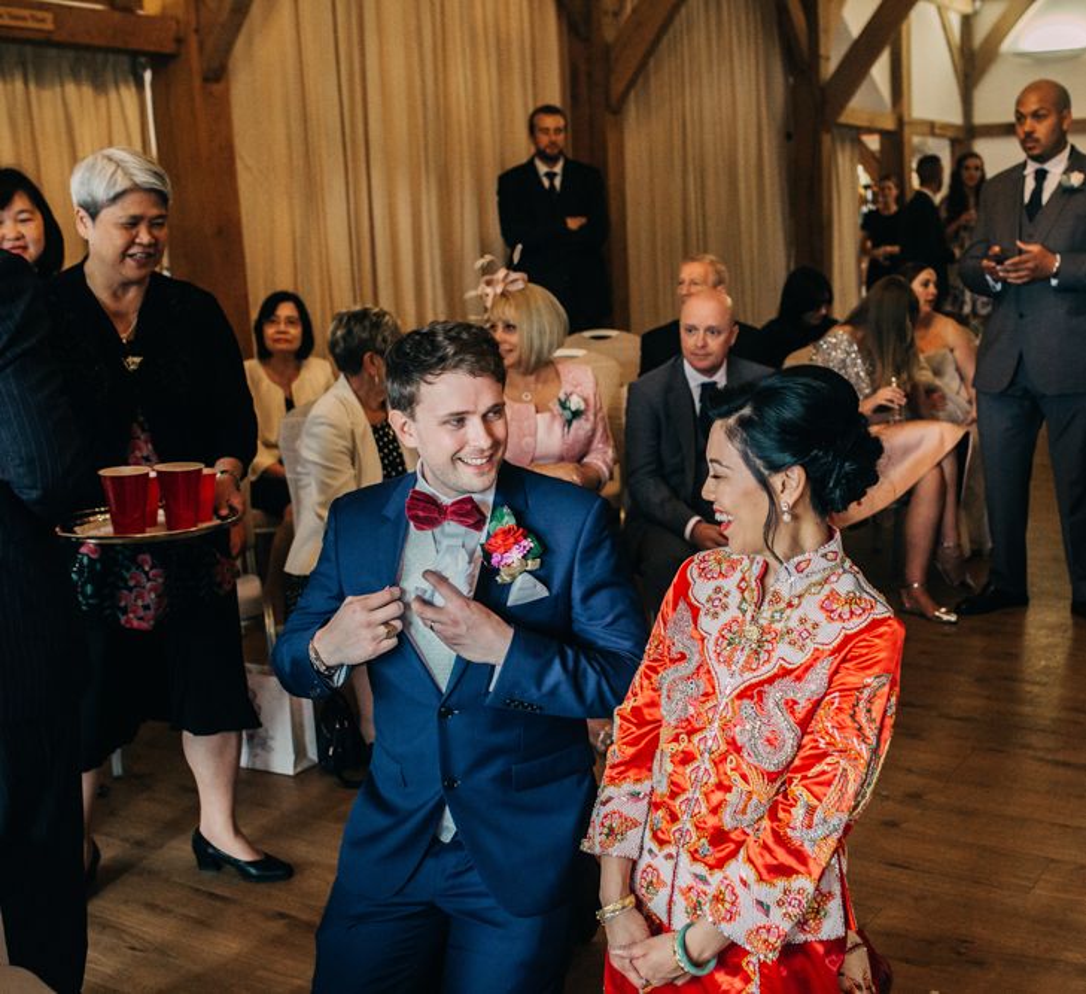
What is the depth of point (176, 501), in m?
2.582
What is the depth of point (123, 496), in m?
2.535
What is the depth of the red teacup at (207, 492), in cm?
266.0
